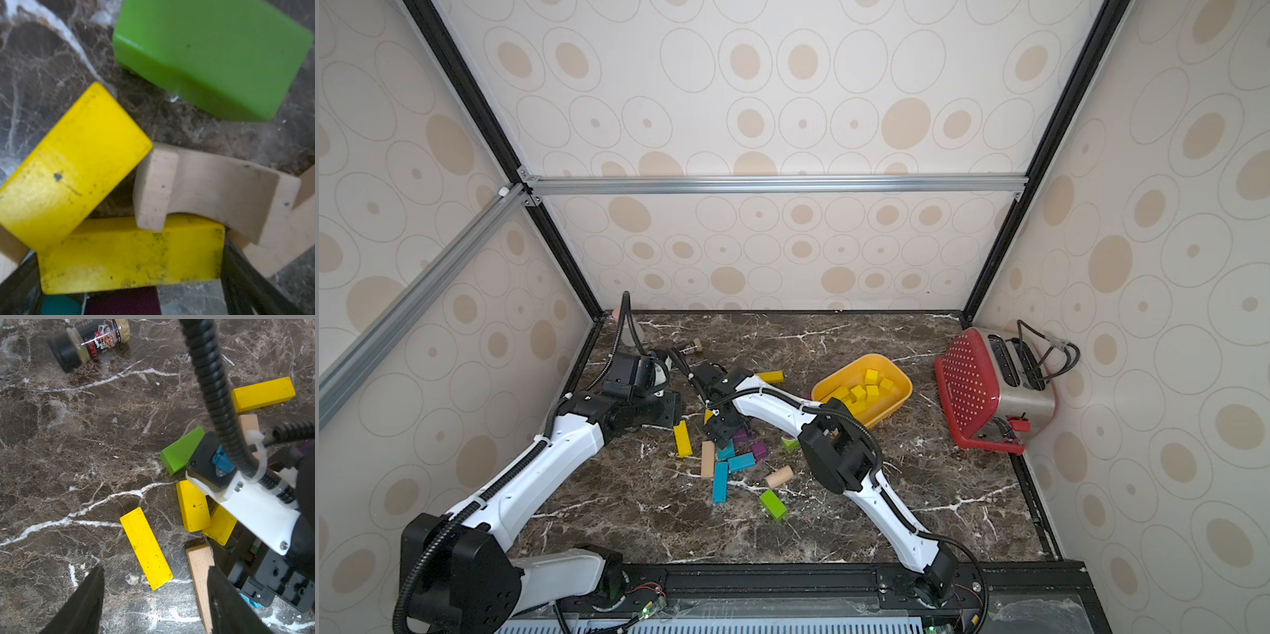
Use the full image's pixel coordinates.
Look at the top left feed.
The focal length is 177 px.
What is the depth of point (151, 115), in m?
0.088
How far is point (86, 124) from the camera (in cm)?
5.9
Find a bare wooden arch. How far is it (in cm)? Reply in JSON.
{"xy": [209, 191], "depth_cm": 8.5}
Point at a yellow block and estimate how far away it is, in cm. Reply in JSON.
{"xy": [130, 256], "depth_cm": 8.2}
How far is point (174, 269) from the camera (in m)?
0.084
